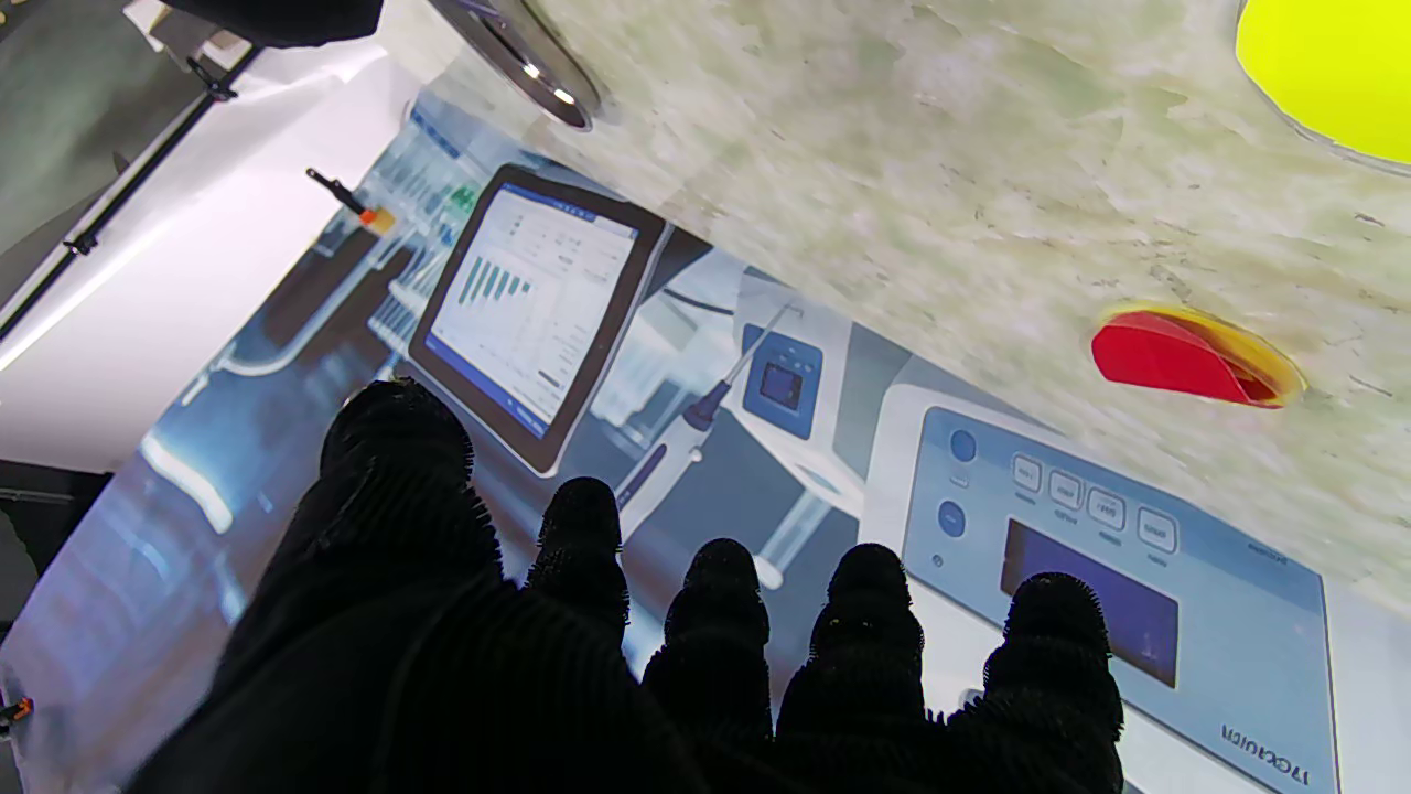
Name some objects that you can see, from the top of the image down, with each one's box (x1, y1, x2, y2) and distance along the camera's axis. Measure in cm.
bright yellow object: [1237, 0, 1411, 163], 13.1 cm
shiny metal object: [430, 0, 601, 131], 47.4 cm
black metal pole: [0, 46, 262, 342], 104.6 cm
red and yellow object: [1091, 303, 1306, 408], 27.6 cm

